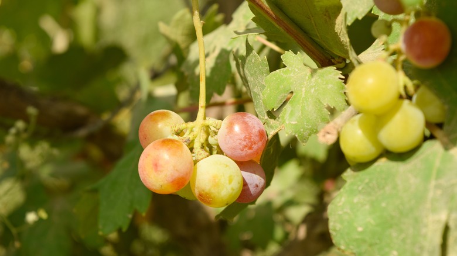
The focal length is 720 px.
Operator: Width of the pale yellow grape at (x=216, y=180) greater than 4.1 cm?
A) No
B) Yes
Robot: A) No
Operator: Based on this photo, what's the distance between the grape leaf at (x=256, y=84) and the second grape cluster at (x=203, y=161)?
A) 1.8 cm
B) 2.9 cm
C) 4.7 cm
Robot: C) 4.7 cm
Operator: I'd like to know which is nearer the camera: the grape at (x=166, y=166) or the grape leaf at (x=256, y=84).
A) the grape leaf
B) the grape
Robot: B) the grape
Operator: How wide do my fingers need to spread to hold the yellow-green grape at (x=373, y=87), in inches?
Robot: 0.7 in
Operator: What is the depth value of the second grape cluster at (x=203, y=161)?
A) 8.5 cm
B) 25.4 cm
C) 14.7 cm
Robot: B) 25.4 cm
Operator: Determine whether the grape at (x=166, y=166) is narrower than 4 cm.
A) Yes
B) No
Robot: A) Yes
